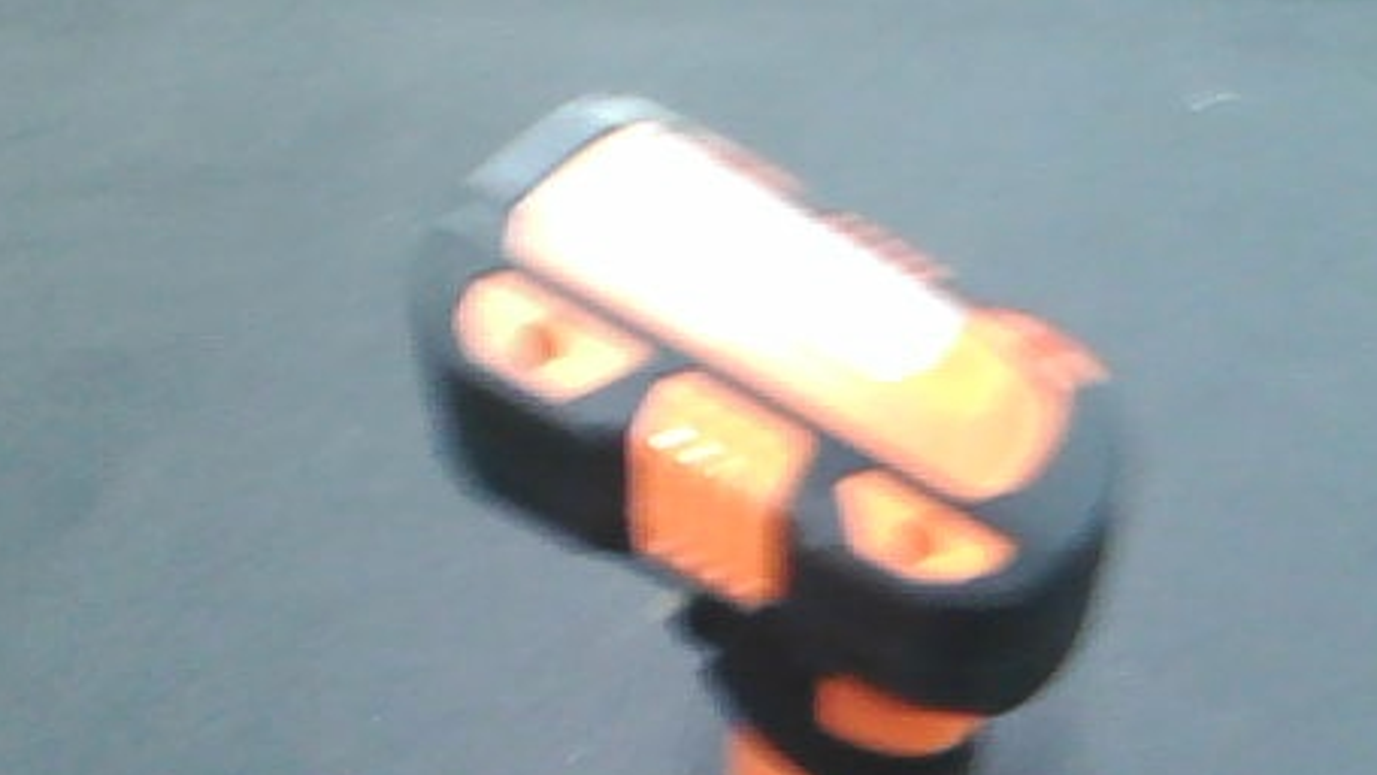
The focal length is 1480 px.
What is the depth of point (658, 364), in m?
0.20
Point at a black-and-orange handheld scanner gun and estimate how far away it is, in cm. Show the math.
Location: (700, 367)
Opposite edges: (568, 106), (984, 716)
Size in the image = √((984 - 568)² + (716 - 106)²) = 738 px
Actual size ≈ 11.1 cm
Distance from the camera = focal length · actual size / size in the image = 1480 · 11.1 / 738 = 22.3 cm
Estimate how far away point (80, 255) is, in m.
0.56
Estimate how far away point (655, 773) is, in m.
0.37
